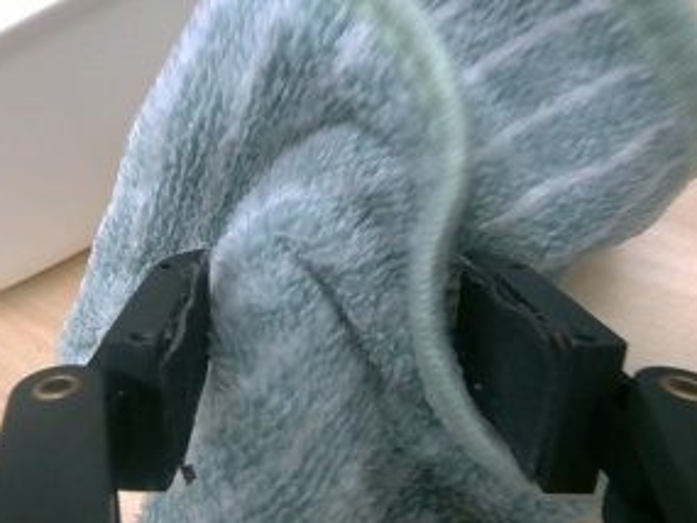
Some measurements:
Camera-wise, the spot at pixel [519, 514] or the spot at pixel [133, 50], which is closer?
spot at pixel [519, 514]
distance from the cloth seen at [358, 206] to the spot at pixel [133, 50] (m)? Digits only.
0.078
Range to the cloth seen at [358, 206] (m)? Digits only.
0.084
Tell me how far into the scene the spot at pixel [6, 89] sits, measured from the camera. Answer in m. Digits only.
0.114
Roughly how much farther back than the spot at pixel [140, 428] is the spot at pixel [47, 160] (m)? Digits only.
0.068
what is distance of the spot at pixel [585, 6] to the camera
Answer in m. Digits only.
0.082
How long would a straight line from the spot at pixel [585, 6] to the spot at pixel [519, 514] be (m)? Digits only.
0.083
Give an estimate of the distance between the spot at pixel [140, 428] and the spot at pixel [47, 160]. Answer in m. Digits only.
0.100
